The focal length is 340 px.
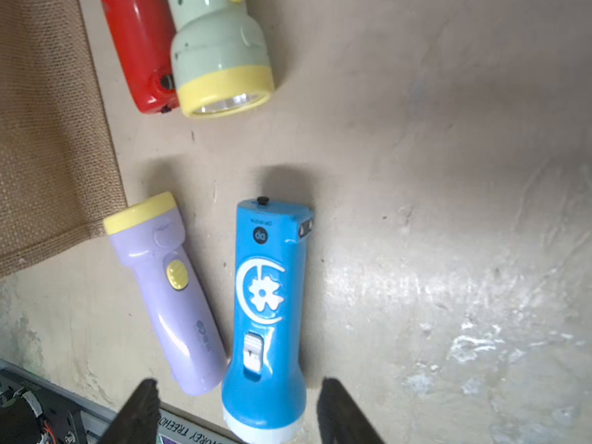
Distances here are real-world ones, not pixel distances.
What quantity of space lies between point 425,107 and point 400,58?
0.070 feet

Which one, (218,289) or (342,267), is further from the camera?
(218,289)

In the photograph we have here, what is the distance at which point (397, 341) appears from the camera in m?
0.19

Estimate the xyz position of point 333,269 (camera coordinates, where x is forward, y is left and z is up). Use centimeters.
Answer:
(19.0, -1.8, -2.3)

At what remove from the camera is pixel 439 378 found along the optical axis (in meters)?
0.18

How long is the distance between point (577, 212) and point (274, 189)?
4.89 inches

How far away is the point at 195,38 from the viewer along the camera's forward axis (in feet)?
0.45

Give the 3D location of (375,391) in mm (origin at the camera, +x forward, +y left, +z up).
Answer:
(200, -41, -85)

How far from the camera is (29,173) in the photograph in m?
0.19

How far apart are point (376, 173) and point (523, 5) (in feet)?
0.24

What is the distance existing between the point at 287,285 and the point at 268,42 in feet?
0.37

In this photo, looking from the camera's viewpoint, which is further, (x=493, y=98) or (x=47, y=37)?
(x=47, y=37)

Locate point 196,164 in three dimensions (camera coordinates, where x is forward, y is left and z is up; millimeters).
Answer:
(208, 64, 34)

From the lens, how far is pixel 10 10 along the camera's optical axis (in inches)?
7.14

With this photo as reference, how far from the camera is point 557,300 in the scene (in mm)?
155

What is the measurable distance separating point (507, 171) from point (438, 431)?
0.412ft

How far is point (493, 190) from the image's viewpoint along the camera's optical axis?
15.2 cm

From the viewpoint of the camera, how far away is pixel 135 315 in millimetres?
276

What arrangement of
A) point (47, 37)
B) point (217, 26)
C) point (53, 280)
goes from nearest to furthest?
point (217, 26) < point (47, 37) < point (53, 280)

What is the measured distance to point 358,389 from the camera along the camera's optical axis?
204mm

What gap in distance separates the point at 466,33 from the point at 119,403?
38.6cm

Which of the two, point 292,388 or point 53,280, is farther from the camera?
point 53,280

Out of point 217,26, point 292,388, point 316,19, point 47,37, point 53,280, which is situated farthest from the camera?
point 53,280
